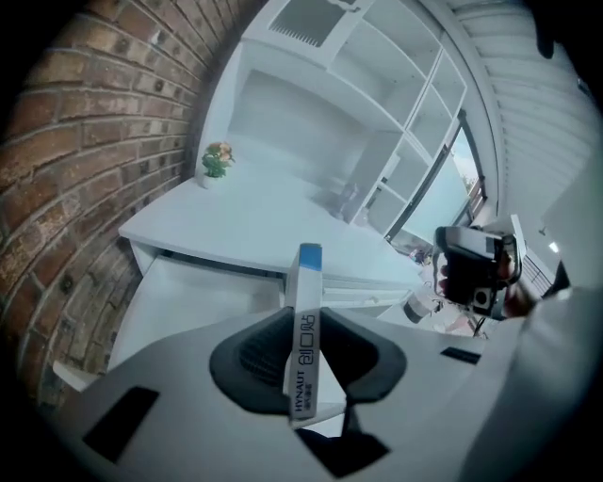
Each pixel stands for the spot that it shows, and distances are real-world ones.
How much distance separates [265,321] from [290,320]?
0.077 feet

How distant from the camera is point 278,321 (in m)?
0.085

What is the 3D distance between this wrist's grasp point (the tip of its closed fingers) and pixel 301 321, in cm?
1.7

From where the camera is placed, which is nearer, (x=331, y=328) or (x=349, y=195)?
(x=331, y=328)

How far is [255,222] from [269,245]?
0.085m

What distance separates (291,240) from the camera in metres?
0.353

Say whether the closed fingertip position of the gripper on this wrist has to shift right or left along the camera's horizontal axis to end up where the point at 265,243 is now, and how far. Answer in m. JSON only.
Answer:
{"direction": "left", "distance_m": 0.091}

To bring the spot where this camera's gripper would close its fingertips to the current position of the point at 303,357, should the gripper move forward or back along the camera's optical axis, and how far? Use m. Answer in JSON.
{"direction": "back", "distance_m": 0.023}

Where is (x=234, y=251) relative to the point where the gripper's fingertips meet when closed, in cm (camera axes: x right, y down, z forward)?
(-13.5, -3.2, 13.4)

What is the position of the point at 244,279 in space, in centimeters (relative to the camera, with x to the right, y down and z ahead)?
(-15.4, 10.2, 34.6)

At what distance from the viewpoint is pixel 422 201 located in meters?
1.492

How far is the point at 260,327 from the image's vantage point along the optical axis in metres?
0.073

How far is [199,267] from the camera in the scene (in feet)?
0.986

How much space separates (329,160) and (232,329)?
2.951 feet

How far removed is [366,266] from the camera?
408mm

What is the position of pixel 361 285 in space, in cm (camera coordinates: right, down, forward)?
(16.6, 13.2, 38.2)

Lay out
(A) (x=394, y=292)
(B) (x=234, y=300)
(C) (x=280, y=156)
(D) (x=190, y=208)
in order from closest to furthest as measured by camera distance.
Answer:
(D) (x=190, y=208) < (B) (x=234, y=300) < (A) (x=394, y=292) < (C) (x=280, y=156)

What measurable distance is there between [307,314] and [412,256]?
2772mm

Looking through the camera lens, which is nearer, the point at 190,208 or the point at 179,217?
the point at 179,217

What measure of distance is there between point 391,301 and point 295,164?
85.5 cm

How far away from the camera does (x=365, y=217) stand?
0.698 metres

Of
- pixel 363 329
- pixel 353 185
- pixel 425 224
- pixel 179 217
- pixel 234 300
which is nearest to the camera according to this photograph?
pixel 363 329

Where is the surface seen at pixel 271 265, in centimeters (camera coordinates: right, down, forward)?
(-5.9, 4.7, 25.8)

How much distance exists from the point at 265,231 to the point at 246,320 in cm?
27.4

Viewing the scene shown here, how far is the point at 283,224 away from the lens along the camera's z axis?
400 millimetres

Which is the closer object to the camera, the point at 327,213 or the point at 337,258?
the point at 337,258

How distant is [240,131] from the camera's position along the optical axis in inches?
22.70
